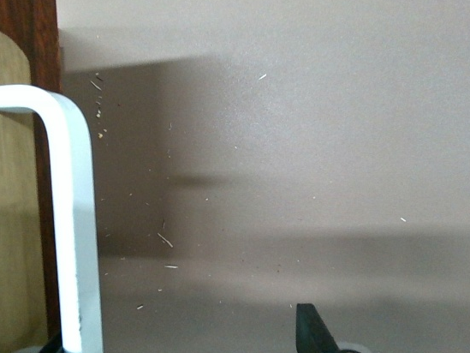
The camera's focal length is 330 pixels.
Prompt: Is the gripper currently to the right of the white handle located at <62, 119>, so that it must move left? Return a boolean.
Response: True

